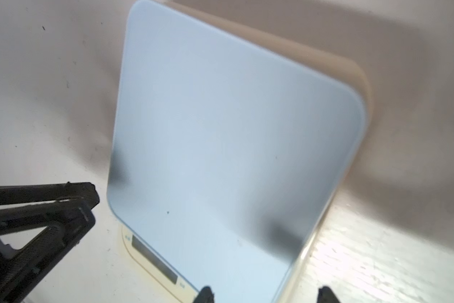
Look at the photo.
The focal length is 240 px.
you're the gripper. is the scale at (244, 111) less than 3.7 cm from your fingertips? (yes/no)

no

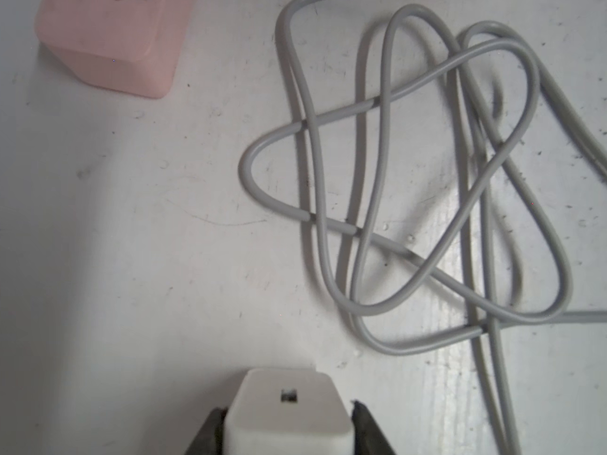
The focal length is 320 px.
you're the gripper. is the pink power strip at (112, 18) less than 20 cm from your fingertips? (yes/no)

yes

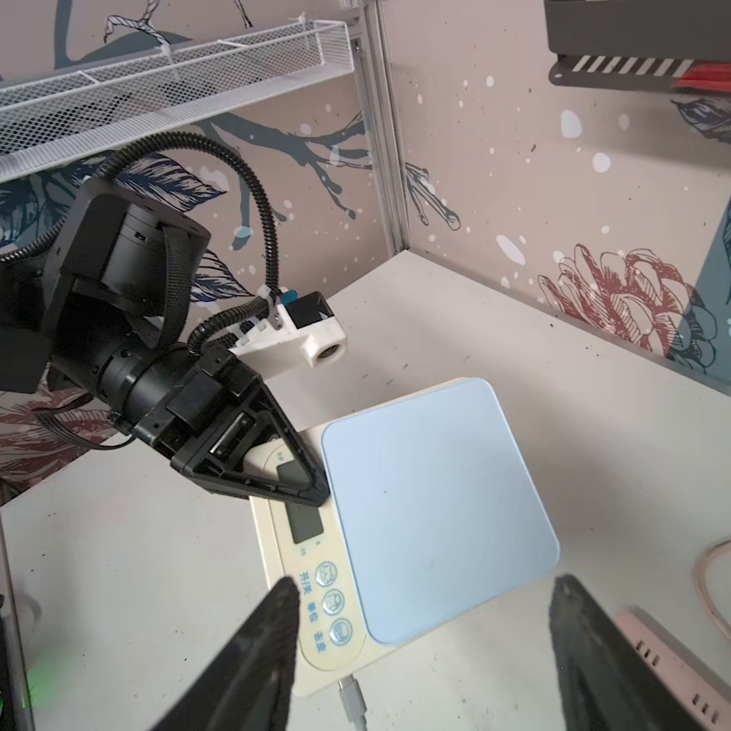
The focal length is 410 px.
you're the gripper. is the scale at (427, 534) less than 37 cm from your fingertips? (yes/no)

yes

